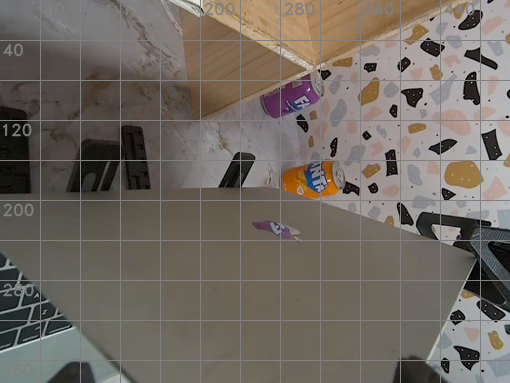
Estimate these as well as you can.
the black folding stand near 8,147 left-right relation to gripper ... left
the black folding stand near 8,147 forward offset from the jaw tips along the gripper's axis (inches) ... 9.9
